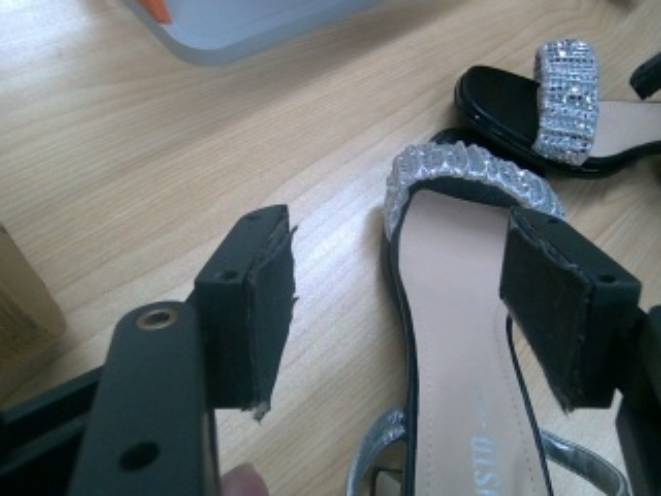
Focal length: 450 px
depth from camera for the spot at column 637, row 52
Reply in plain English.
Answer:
Roughly 36.3 cm.
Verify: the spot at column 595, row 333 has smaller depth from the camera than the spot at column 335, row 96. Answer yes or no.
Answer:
Yes.
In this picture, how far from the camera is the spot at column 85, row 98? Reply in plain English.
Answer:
Looks like 24.1 cm.
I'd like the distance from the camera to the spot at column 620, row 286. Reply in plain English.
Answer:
Approximately 7.2 cm.
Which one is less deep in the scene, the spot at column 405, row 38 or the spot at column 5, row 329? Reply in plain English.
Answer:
The spot at column 5, row 329 sits closer.
